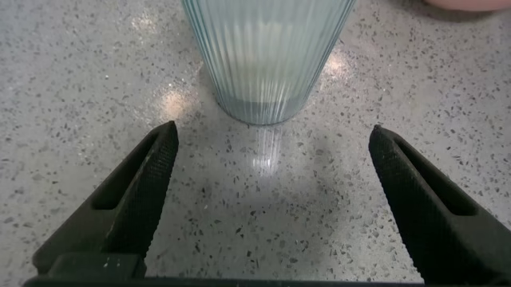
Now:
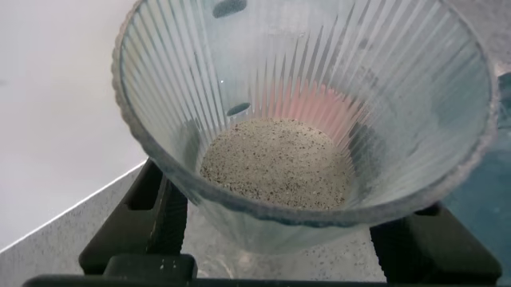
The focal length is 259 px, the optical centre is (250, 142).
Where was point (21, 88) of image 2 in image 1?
out of view
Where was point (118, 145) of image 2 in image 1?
out of view
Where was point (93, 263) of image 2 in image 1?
on the gripper
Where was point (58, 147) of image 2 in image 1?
out of view
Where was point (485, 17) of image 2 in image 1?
out of view
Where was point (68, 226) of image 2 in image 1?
out of view
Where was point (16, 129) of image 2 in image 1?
out of view
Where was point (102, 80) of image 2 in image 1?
out of view
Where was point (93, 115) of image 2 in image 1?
out of view
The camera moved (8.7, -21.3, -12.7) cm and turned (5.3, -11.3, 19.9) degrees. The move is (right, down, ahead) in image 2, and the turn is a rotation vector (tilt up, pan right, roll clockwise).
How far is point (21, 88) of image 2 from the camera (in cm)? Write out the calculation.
Same point in image 1: out of view, so can't triangulate
Depth by eye ≈ 27.5 cm
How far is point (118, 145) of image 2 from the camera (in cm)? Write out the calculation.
Same point in image 1: out of view, so can't triangulate
Depth by eye ≈ 38.8 cm
